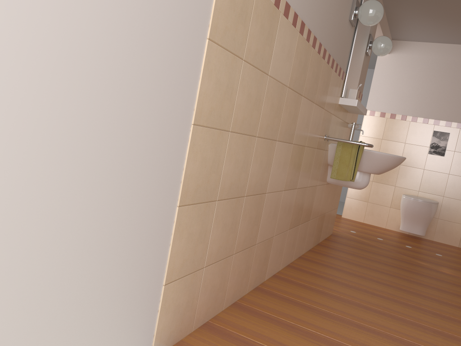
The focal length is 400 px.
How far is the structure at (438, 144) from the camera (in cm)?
465.6
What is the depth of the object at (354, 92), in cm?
310.4
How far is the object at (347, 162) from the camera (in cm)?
289.8
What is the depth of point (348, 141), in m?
2.81
